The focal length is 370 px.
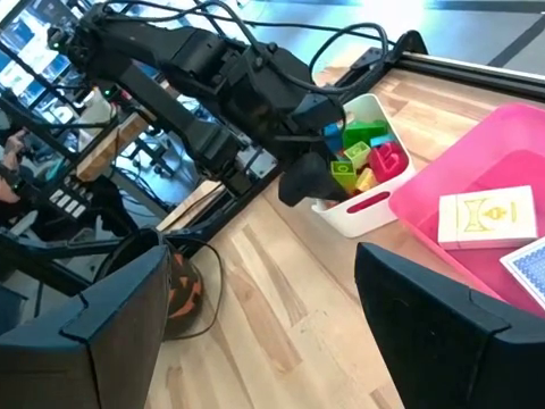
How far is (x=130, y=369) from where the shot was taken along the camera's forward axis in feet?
0.24

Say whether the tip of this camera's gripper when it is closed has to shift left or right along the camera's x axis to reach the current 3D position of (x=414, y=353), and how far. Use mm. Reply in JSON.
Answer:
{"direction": "right", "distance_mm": 30}

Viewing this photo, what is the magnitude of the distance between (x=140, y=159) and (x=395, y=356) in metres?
3.22

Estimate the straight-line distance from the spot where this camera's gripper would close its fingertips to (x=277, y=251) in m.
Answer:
0.51

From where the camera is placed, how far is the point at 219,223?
0.73m

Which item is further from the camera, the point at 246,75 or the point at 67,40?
the point at 67,40

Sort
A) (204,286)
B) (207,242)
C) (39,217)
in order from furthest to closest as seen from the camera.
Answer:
(39,217) → (207,242) → (204,286)

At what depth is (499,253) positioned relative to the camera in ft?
1.39

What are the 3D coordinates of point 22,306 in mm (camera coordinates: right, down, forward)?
(-2275, 926, 3146)

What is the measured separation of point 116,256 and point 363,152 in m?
0.46

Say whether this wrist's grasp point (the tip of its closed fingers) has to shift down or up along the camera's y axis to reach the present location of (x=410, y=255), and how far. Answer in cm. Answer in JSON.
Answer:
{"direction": "down", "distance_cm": 4.5}

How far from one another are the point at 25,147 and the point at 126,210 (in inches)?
23.90

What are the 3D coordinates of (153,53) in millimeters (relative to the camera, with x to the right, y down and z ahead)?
(-142, -181, 430)

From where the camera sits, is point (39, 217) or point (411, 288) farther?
point (39, 217)

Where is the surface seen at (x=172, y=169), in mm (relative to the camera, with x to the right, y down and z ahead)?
(-811, -280, 2920)

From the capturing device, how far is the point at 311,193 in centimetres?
45.5

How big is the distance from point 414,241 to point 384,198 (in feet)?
0.22

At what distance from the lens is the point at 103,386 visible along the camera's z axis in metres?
0.06

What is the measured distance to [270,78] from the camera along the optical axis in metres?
0.38

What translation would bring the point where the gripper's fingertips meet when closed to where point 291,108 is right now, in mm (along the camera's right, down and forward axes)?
(19, -118, 280)

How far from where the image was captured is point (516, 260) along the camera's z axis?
0.39m

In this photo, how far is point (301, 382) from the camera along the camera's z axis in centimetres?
46.0

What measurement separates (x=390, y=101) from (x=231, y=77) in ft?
1.23

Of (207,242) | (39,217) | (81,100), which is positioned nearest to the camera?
(207,242)

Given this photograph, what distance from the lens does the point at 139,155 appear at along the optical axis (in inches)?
120.72

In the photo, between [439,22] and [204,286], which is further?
[439,22]

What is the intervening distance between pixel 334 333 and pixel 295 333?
5.6 centimetres
